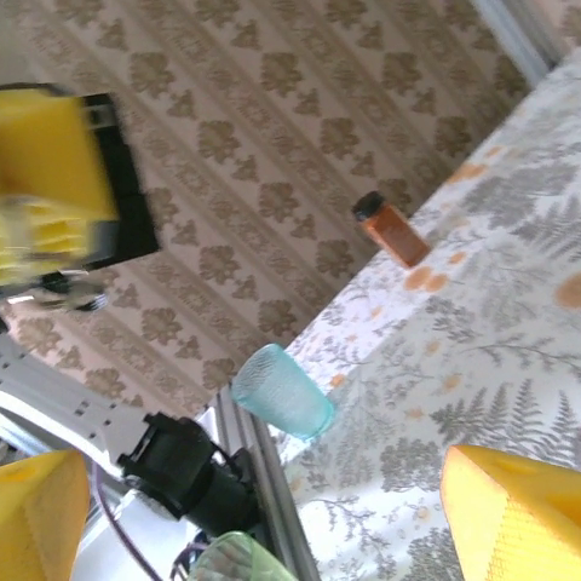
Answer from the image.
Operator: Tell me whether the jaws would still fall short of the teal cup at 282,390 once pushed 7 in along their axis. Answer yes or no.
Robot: Yes.
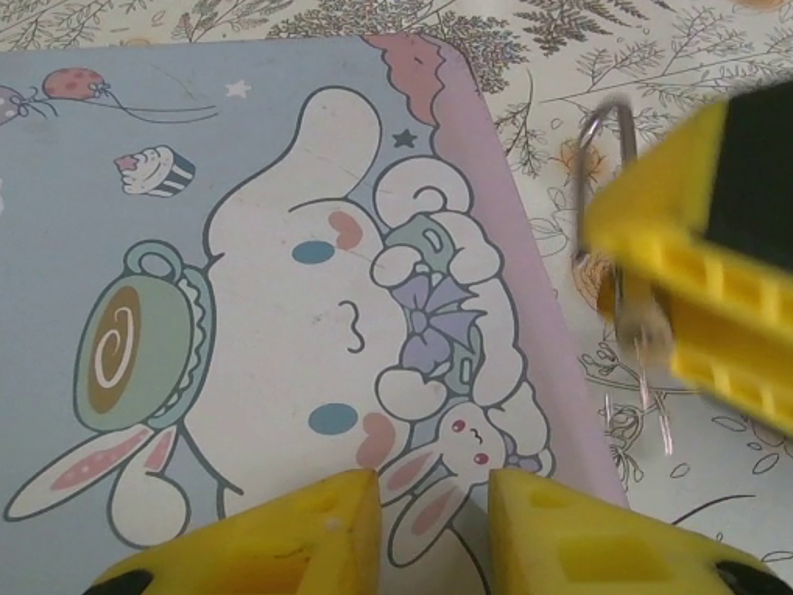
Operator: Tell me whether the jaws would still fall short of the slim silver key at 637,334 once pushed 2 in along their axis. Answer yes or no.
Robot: Yes.
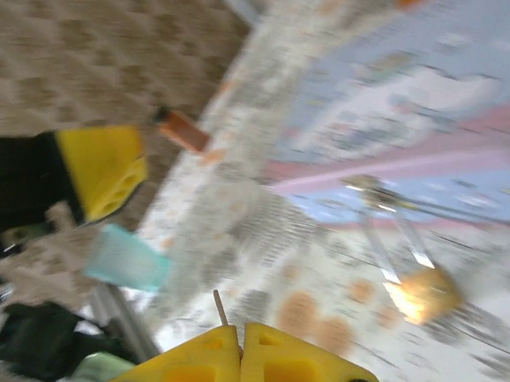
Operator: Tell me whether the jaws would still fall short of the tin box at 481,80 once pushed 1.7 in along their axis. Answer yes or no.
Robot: Yes.
